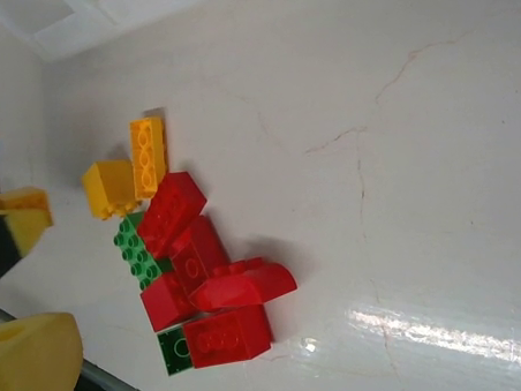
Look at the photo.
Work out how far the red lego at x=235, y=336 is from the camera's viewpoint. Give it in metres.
0.287 metres.
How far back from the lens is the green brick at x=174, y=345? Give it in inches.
13.0 inches.
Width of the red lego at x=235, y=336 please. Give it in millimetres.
32 millimetres.
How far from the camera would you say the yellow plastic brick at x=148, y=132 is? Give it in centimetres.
35.4 centimetres.
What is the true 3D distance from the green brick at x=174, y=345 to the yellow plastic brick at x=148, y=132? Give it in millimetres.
163 millimetres.
